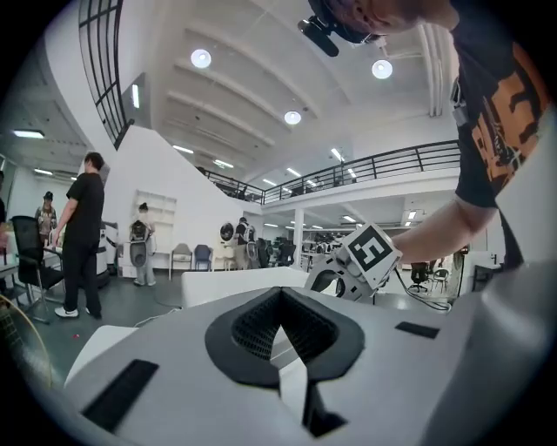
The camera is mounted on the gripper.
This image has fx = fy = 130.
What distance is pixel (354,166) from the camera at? About 3.574 metres
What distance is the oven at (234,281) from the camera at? About 0.376 metres
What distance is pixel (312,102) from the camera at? About 3.390 metres
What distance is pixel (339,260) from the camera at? About 0.217 metres
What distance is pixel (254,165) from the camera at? About 6.327 metres
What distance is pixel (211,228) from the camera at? About 3.572 metres
